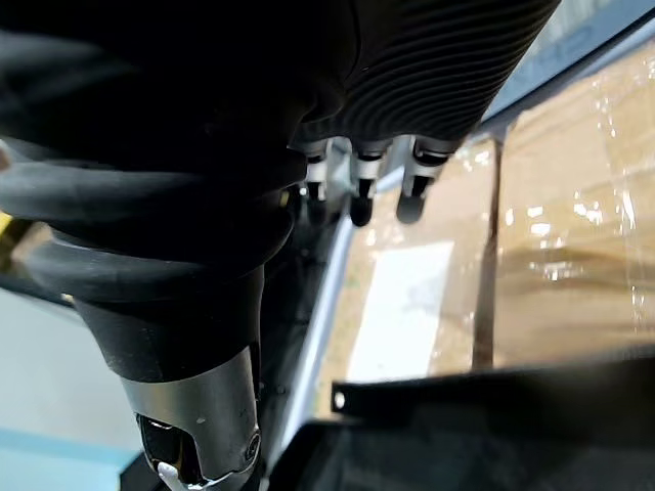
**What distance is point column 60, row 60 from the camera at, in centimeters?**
3.8

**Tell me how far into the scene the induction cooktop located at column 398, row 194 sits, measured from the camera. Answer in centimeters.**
not in the image

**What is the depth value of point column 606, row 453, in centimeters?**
16.1

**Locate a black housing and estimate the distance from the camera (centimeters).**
column 461, row 435, 14.9 cm

